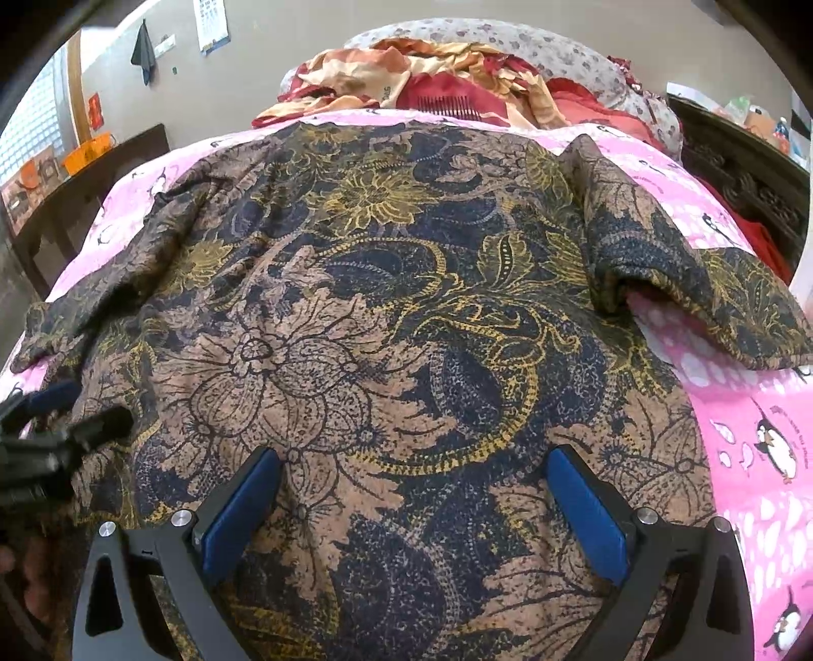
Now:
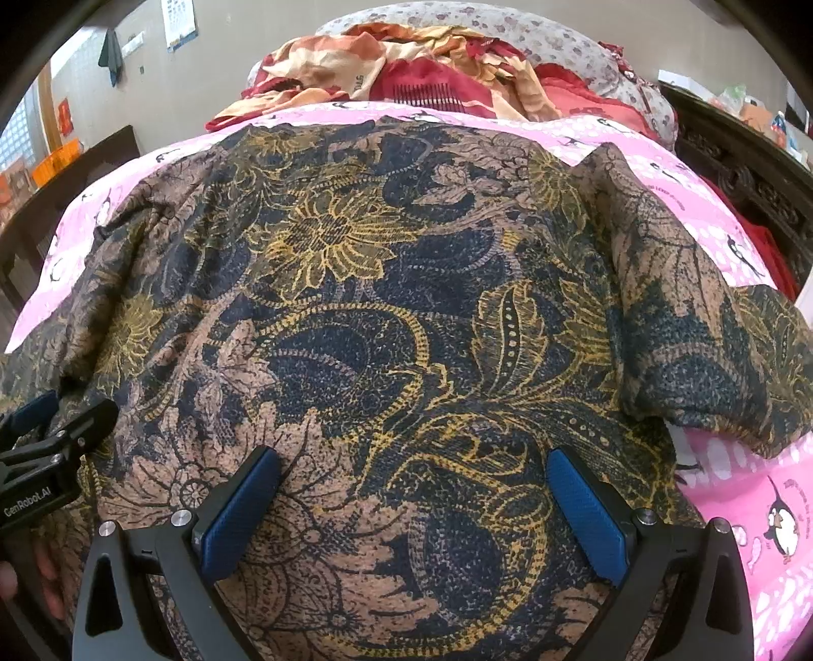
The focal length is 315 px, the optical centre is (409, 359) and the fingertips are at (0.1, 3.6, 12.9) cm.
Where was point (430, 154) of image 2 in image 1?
[449, 147]
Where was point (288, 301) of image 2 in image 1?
[341, 236]
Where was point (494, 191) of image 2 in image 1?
[497, 174]
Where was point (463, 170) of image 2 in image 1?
[474, 159]
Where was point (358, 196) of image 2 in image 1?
[395, 174]
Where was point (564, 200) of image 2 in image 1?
[555, 183]
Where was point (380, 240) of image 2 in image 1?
[411, 201]
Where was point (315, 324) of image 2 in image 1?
[363, 248]
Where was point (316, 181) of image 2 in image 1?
[361, 163]
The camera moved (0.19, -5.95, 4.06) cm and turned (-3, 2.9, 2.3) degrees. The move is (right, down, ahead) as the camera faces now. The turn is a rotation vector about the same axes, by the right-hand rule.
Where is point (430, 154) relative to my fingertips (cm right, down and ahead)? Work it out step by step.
Same point in image 1: (449, 147)
Lens distortion: too large to triangulate
Estimated depth ≈ 18.2 cm
Right of the camera ≈ 1.4 cm
Down from the camera ≈ -14.1 cm
From the fingertips = (right, down, depth) - fingertips = (1.4, -14.1, 18.2) - (0.1, 3.6, 12.9) = (1.3, -17.7, 5.3) cm
Between the fingers? no
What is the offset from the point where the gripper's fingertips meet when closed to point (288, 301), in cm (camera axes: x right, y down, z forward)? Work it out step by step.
Same point in image 1: (341, 236)
Lens distortion: too large to triangulate
Estimated depth ≈ 14.2 cm
Right of the camera ≈ -5.8 cm
Down from the camera ≈ -2.8 cm
From the fingertips = (right, down, depth) - fingertips = (-5.8, -2.8, 14.2) - (0.1, 3.6, 12.9) = (-5.9, -6.4, 1.3) cm
Between the fingers? no
